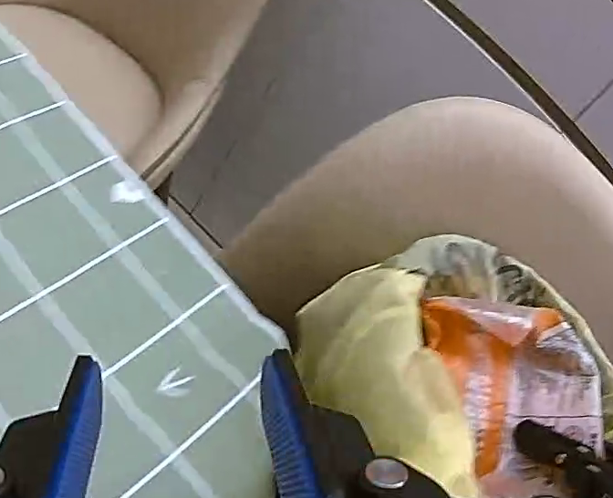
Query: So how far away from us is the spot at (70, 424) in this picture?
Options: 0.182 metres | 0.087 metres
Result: 0.087 metres
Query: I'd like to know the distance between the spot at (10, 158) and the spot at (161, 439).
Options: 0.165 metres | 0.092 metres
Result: 0.165 metres
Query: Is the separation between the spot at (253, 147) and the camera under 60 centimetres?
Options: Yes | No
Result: No
